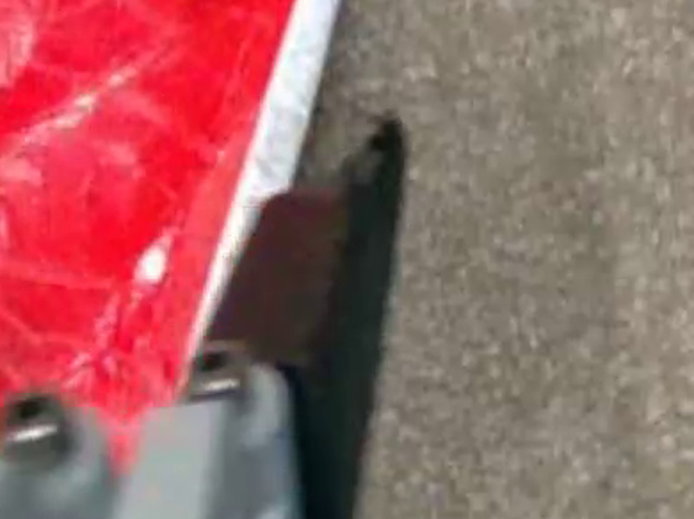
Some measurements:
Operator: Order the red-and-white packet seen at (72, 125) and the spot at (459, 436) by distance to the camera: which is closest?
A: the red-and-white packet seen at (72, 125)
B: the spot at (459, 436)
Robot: A
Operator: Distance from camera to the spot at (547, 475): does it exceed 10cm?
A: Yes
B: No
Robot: A
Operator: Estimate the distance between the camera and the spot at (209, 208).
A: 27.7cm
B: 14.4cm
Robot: B
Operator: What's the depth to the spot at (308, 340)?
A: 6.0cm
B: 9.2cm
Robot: B
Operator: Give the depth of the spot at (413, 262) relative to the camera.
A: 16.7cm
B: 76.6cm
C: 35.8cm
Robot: A
